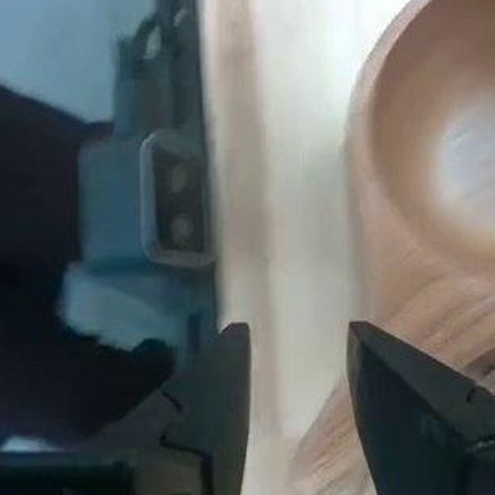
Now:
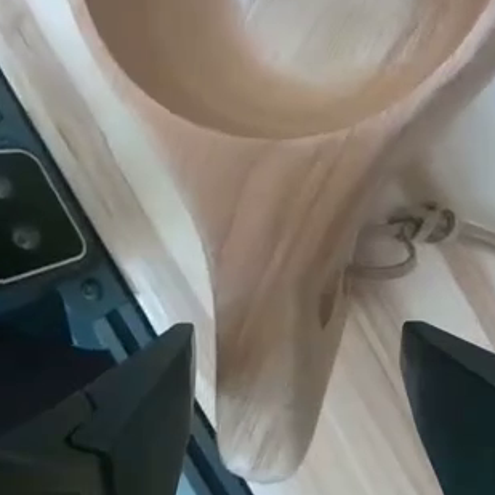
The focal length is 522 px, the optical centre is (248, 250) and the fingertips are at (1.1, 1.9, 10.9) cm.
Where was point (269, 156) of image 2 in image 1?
[451, 279]
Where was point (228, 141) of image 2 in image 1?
[423, 253]
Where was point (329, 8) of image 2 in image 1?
out of view
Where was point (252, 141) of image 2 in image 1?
[441, 262]
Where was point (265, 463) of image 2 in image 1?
[328, 494]
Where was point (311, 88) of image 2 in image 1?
[461, 230]
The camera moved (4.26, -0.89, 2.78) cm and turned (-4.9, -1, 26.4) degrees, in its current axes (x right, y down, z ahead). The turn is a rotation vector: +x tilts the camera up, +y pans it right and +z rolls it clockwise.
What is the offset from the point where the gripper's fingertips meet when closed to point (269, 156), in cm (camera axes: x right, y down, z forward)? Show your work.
Same point in image 1: (451, 279)
Lens distortion: small
Without the rotation = (451, 279) rotated by (4.9, 1, -26.4) degrees = (444, 139)
Shift in x = 444 − 269 = 175 px
Pixels from centre = 444 − 248 = 196 px
Depth = (focal length × move right − pixels from centre × move ahead) / shift = (522 × 4.26 − 196 × 2.78) / 175 = (2223.72 − 544.88) / 175 = 1678.84 / 175 = 9.6 cm
Right of the camera = (x − centre x) × depth / focal length = (269 − 248) × 9.6 / 522 = 0.4 cm
Down from the camera = (y − centre y) × depth / focal length = (156 − 250) × 9.6 / 522 = -1.7 cm
Offset = (right, down, depth) − fingertips = (0.4, -1.7, 9.6) − (1.1, 1.9, 10.9) = (-0.7, -3.6, -1.3) cm
Between the fingers? no
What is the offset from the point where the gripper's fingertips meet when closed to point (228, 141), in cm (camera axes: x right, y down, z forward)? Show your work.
Same point in image 1: (423, 253)
Lens distortion: small
Without the rotation = (423, 253) rotated by (4.9, 1, -26.4) degrees = (407, 128)
Shift in x = 407 − 228 = 179 px
Pixels from centre = 407 − 248 = 159 px
Depth = (focal length × move right − pixels from centre × move ahead) / shift = (522 × 4.26 − 159 × 2.78) / 179 = (2223.72 − 442.02) / 179 = 1781.7 / 179 = 10.0 cm
Right of the camera = (x − centre x) × depth / focal length = (228 − 248) × 10.0 / 522 = -0.4 cm
Down from the camera = (y − centre y) × depth / focal length = (141 − 250) × 10.0 / 522 = -2.1 cm
Offset = (right, down, depth) − fingertips = (-0.4, -2.1, 10.0) − (1.1, 1.9, 10.9) = (-1.5, -4.0, -0.9) cm
Between the fingers? no
